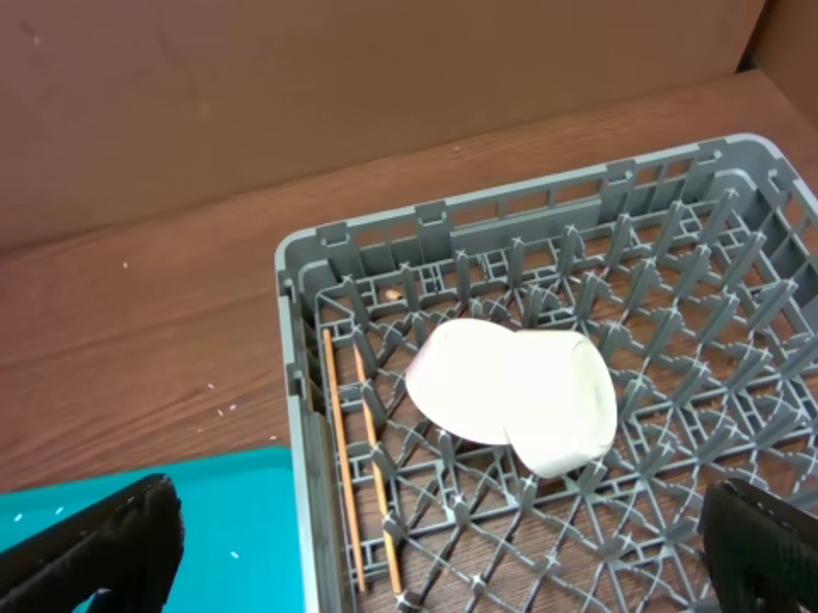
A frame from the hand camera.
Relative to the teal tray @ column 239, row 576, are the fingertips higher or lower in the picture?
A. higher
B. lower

A

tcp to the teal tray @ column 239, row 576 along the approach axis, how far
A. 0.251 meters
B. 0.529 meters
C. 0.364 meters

A

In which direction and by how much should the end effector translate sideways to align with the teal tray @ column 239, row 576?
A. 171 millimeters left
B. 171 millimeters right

A

